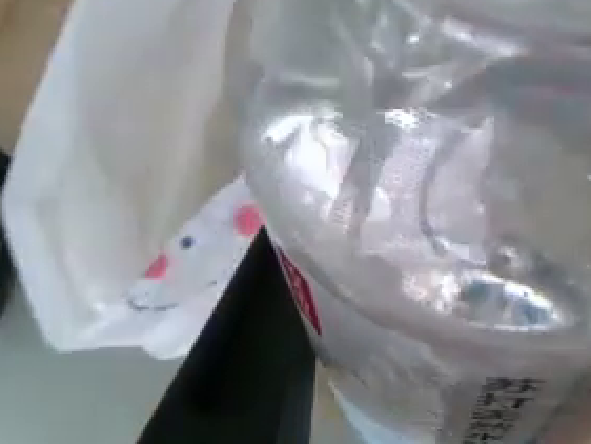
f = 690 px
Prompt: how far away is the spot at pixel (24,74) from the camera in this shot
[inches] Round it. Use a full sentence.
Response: The spot at pixel (24,74) has a depth from the camera of 27 inches.

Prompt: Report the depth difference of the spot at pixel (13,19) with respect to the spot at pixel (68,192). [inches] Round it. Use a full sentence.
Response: Subtracting the depth of the spot at pixel (68,192) from that of the spot at pixel (13,19) gives 13 inches.

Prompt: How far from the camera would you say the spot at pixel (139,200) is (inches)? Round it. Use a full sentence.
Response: The spot at pixel (139,200) sits 17 inches from the camera.

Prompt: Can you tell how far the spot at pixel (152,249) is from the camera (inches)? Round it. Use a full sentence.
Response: In this image, the depth of the spot at pixel (152,249) is roughly 18 inches.

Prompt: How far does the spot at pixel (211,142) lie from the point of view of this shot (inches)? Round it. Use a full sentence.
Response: From where the picture was taken, the spot at pixel (211,142) is about 18 inches away.

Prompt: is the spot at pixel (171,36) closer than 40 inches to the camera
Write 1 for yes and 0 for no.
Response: 1

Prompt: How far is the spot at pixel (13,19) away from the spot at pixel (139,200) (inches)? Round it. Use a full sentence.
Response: The distance of the spot at pixel (13,19) from the spot at pixel (139,200) is about 16 inches.

